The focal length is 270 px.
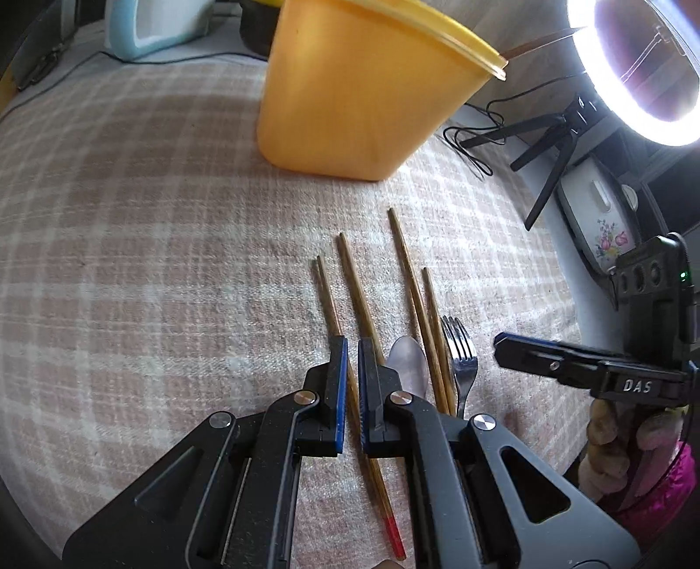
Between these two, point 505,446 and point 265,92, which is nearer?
point 505,446

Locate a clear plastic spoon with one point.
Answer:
[409, 363]

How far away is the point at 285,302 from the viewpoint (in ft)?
0.490

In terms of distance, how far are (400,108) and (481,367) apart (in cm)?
19.6

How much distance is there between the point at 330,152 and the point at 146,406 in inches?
7.46

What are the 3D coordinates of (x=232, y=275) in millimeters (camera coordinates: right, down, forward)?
(-66, -1, 142)

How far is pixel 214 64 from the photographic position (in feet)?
0.655

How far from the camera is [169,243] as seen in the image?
0.430 ft

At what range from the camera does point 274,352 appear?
0.448 ft

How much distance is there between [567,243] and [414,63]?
48.0cm

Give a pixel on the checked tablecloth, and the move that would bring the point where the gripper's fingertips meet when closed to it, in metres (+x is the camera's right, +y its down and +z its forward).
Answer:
(131, 244), offset (-0.130, -0.054, -0.011)

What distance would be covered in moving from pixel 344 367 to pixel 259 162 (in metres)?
0.156

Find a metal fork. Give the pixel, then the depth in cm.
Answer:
[460, 355], 17.0 cm

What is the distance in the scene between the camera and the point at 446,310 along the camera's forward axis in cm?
19.6

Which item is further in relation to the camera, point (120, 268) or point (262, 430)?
point (120, 268)

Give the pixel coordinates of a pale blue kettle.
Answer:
(153,26)

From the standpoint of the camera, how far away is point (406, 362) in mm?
163

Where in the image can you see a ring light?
(638, 65)

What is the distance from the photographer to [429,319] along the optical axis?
0.187 m

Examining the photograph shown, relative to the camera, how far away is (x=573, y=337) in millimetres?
276

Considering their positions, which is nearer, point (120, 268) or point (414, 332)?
point (120, 268)

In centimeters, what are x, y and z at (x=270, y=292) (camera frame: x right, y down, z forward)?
(-4.5, 0.9, 14.8)

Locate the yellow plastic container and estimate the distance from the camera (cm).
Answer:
(362,88), 11.7 cm
